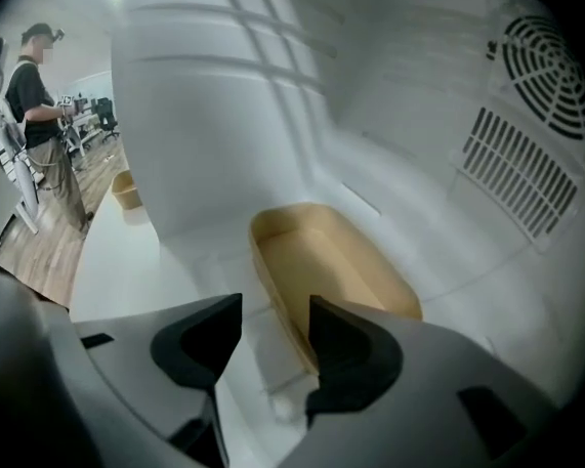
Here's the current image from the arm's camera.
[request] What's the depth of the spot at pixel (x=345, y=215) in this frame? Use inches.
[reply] About 7.2 inches
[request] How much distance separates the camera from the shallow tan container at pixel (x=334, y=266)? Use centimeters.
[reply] About 16.8 centimeters
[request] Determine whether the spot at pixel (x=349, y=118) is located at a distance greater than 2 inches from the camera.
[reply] Yes
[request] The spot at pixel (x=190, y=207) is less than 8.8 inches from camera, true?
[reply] Yes
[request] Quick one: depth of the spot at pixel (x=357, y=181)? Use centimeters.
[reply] About 16.0 centimeters
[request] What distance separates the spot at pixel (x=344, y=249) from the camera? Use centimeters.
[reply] About 17.4 centimeters
